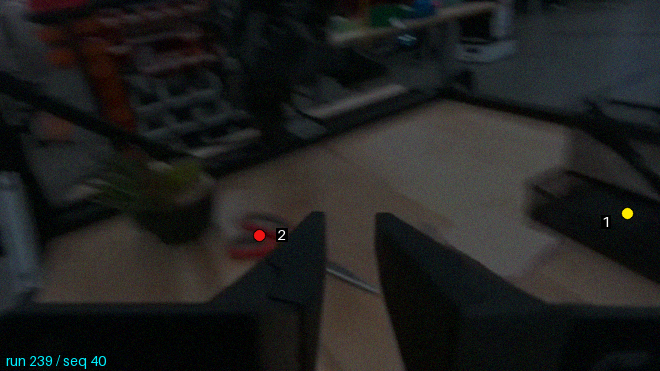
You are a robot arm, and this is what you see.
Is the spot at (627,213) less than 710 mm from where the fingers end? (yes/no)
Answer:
yes
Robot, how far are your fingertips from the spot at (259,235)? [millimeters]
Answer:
about 331 mm
